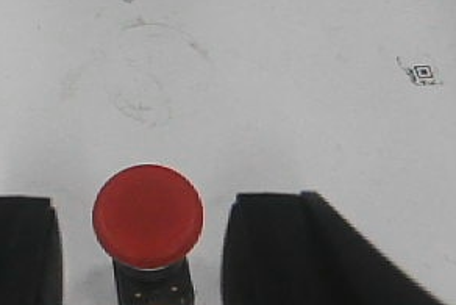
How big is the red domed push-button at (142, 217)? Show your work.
Real span ~ 3.8 cm
Endpoints: (92, 217), (202, 217)
Span in pixels = 202 - 92 = 110 px
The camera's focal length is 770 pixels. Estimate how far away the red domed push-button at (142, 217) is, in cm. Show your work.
Distance from the camera = focal length * real span / span in pixels = 770 * 3.8 / 110 = 26.6 cm
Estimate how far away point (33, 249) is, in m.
0.10
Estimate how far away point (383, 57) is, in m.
0.41
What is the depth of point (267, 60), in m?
0.41
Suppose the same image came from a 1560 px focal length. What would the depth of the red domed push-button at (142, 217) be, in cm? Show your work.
Distance from the camera = focal length * real span / span in pixels = 1560 * 3.8 / 110 = 53.9 cm
